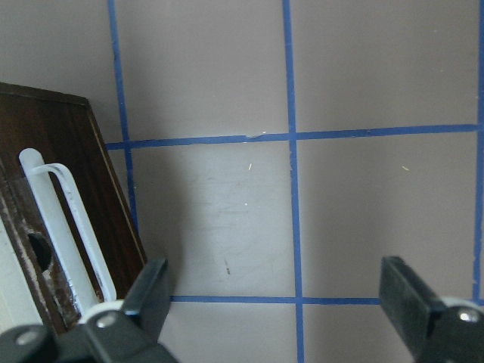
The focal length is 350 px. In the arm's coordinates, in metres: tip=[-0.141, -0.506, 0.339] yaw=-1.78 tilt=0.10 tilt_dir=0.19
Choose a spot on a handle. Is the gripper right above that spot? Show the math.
Handle: at (35, 169)
Where the gripper would land: (272, 181)
Offset right in the image ≈ -0.237 m
Offset up in the image ≈ 0.031 m
Image right, in the arm's axes = (cos(yaw), sin(yaw)) = (cos(-1.78), sin(-1.78)) = (-0.208, -0.978)
Image up, in the arm's axes = (-sin(yaw), cos(yaw)) = (0.978, -0.208)
Move = offset right × image right + offset up × image up = -0.237 × (-0.208, -0.978) + 0.031 × (0.978, -0.208) = (0.080, 0.225) m
Goal = tip + move = (-0.141, -0.506) + (0.080, 0.225) = (-0.061, -0.281) m
Length of the move = √(0.080² + 0.225²) = 0.239 m
Lined up (within 0.02 m)? 0.239 ≥ 0.02, so no
